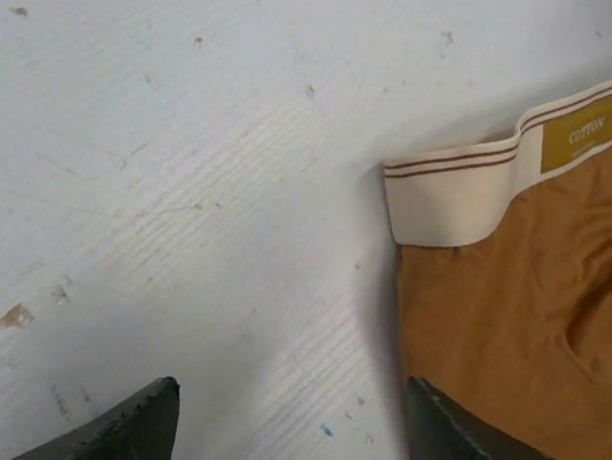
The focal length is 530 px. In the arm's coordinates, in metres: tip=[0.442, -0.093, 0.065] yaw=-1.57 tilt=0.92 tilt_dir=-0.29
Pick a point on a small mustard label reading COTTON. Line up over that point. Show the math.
Small mustard label reading COTTON: at (588, 127)
Spot straight below the gripper: (250, 367)
Error right in the picture ≈ 0.156 m
Error up in the picture ≈ 0.106 m
Picture right, in the arm's axes = (cos(yaw), sin(yaw)) = (cos(-1.57), sin(-1.57)) = (0.001, -1.000)
Picture up, in the arm's axes = (-sin(yaw), cos(yaw)) = (1.000, 0.001)
Move = error right · picture right + error up · picture up = 0.156 · (0.001, -1.000) + 0.106 · (1.000, 0.001) = (0.106, -0.156) m
Goal = tip + move = (0.442, -0.093) + (0.106, -0.156) = (0.548, -0.249) m
Length of the move = √(0.106² + (-0.156)²) = 0.189 m
Lined up before moving (within 0.02 m)? 0.189 ≥ 0.02, so no
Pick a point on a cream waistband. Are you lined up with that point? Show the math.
Cream waistband: at (450, 195)
Spot straight below the gripper: (250, 367)
Error right in the picture ≈ 0.073 m
Error up in the picture ≈ 0.065 m
Picture right, in the arm's axes = (cos(yaw), sin(yaw)) = (cos(-1.57), sin(-1.57)) = (0.001, -1.000)
Picture up, in the arm's axes = (-sin(yaw), cos(yaw)) = (1.000, 0.001)
Move = error right · picture right + error up · picture up = 0.073 · (0.001, -1.000) + 0.065 · (1.000, 0.001) = (0.065, -0.073) m
Goal = tip + move = (0.442, -0.093) + (0.065, -0.073) = (0.507, -0.166) m
Length of the move = √(0.065² + (-0.073)²) = 0.098 m
Lined up (within 0.02 m)? 0.098 ≥ 0.02, so no
